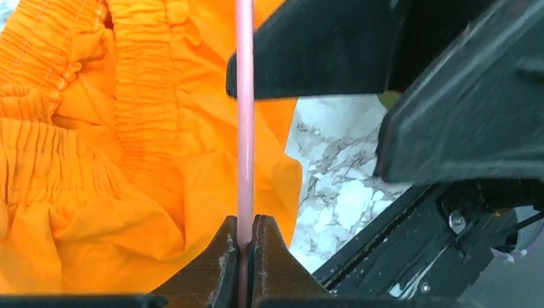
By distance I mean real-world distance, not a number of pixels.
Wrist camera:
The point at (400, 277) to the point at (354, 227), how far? 8.1 cm or so.
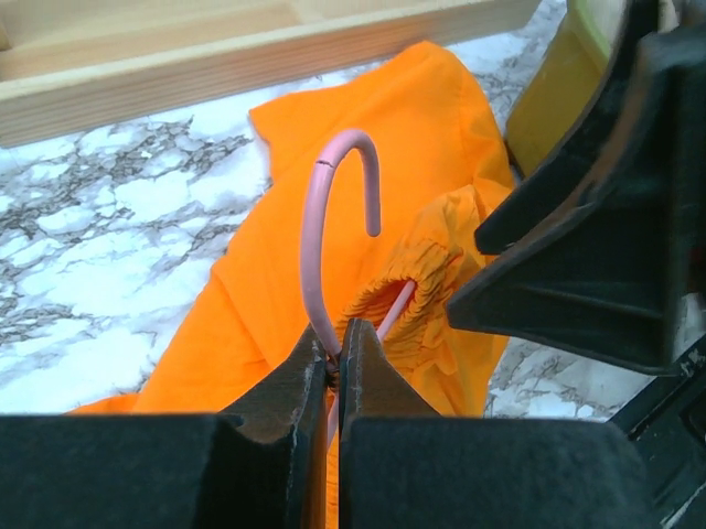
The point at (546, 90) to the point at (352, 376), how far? 38.3 cm or so.
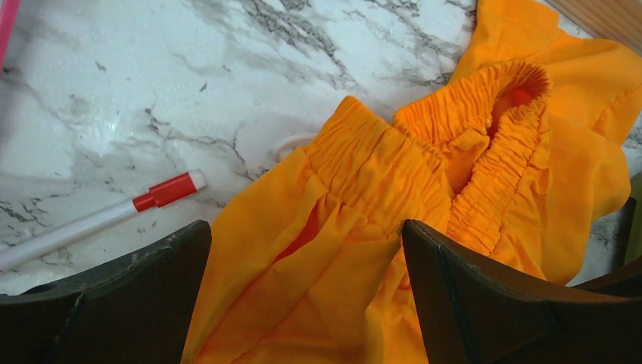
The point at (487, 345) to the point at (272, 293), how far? 10.1 cm or so.
